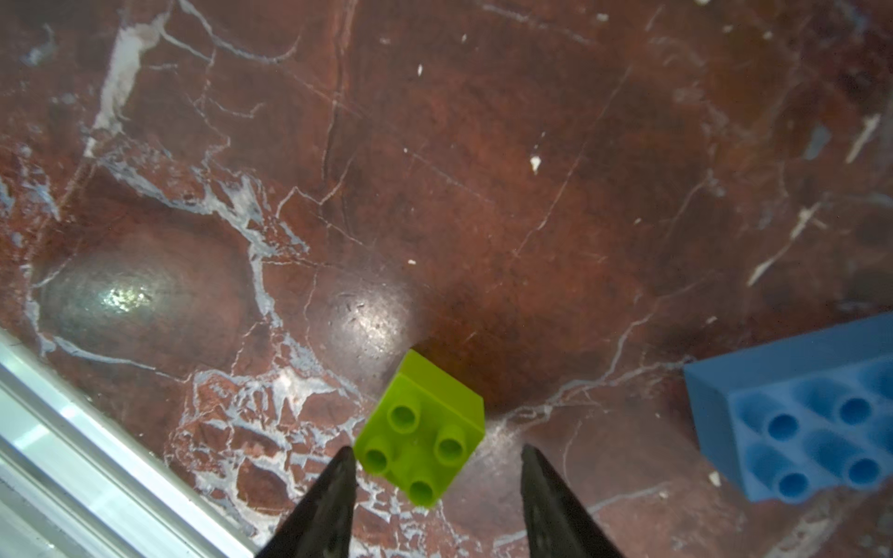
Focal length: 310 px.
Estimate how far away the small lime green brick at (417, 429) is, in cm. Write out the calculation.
Actual size ≈ 3.0 cm
Edge pixels: (379, 403), (465, 462)
Apparent size = √((465 − 379)² + (462 − 403)²) = 104 px
Depth = focal length × actual size ÷ apparent size = 310 × 3.0 ÷ 104 = 8.9 cm
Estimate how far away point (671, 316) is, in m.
0.10
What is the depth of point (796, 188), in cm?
9.1
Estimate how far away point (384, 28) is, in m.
0.10
